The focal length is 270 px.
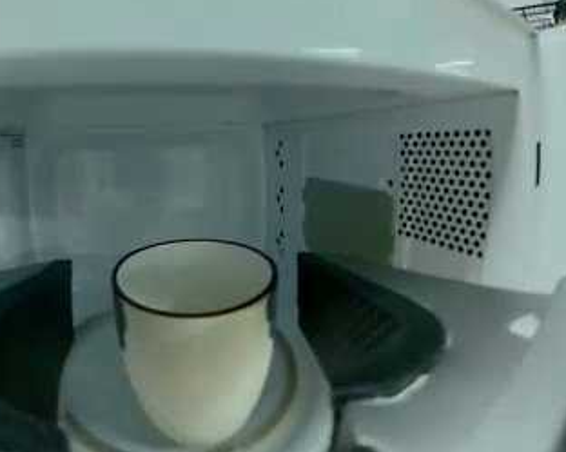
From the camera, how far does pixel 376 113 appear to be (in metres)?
0.191

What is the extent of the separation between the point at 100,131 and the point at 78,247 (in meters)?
0.131

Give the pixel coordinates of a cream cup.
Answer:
(196, 340)

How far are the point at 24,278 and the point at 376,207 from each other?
0.683 ft

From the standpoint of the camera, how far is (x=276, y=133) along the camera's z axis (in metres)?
0.312

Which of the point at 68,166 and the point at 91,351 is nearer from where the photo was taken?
the point at 91,351

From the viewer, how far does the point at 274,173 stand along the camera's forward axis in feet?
1.078

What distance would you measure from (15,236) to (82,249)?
7.3 cm

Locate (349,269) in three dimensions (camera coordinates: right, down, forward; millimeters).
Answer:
(18, 12, 84)

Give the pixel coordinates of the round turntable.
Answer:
(120, 438)

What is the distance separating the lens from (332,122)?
23.5 cm

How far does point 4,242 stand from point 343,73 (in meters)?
0.293

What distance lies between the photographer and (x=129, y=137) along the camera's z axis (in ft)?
0.800

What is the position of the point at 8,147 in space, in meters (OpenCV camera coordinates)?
(-0.247, -0.054, 0.161)

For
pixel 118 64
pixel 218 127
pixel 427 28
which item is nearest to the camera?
pixel 118 64

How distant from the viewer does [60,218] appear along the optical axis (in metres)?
0.228

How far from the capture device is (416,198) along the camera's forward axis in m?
0.180

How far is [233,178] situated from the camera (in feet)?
1.051

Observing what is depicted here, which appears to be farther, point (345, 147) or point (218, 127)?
point (218, 127)
